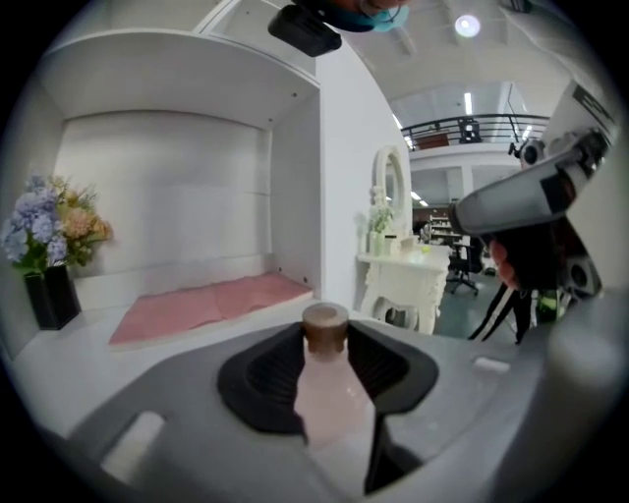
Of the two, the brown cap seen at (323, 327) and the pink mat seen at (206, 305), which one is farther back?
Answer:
pink mat
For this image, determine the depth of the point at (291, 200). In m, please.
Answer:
0.353
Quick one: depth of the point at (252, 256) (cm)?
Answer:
41.1
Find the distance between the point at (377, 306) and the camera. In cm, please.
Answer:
83.2
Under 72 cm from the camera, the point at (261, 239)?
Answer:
yes
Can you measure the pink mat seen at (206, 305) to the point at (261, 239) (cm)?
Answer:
24.7
